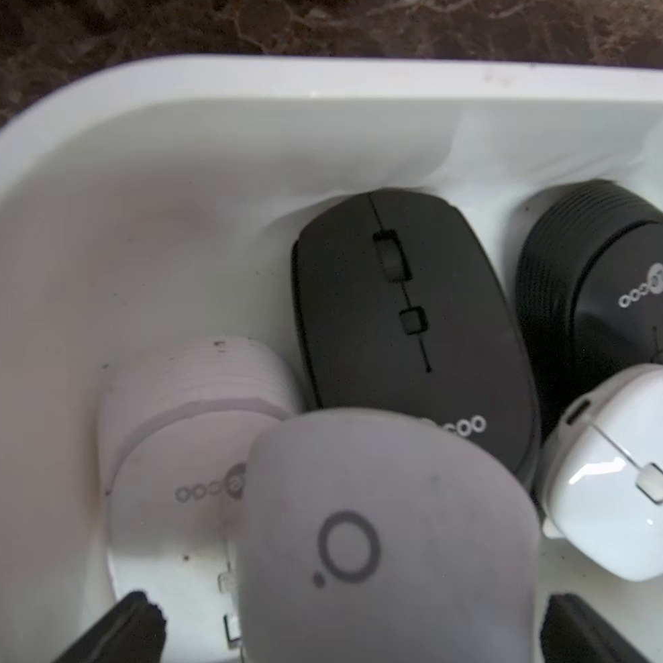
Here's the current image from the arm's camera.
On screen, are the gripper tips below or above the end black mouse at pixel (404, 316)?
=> Below
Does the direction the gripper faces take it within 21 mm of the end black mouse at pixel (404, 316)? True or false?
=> False
